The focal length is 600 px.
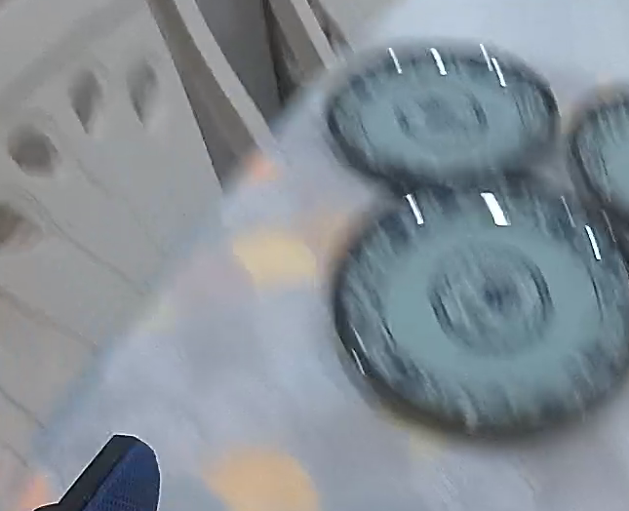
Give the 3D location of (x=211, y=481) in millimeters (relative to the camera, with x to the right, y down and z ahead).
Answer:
(-53, 110, 278)

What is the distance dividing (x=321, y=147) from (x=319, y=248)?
0.10 meters

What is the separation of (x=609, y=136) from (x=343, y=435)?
29.9 centimetres

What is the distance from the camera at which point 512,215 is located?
1.179 feet

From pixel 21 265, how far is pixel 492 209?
1.118 ft

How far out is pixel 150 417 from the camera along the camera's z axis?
30.7cm

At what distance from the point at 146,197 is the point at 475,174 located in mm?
283

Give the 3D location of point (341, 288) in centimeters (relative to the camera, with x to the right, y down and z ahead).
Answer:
(1.5, 1.8, 32.9)

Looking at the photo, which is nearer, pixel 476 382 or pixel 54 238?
pixel 476 382

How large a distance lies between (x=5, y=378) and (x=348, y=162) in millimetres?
299

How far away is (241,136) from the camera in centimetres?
60.3

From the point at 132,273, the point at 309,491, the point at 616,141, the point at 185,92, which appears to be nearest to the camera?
the point at 309,491

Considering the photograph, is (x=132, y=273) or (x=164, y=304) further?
(x=132, y=273)

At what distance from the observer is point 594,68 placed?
0.49m

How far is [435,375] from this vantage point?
0.30 meters

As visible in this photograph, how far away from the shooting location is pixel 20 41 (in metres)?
0.39

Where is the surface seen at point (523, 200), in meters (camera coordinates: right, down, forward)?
(0.131, -0.036, 0.363)

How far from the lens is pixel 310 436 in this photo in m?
0.29

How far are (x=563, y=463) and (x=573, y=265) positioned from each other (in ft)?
0.41

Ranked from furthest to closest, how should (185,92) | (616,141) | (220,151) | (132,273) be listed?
(220,151), (185,92), (132,273), (616,141)

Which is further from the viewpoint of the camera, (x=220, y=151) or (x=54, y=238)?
(x=220, y=151)

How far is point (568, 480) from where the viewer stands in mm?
248

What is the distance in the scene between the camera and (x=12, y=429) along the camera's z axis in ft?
3.95
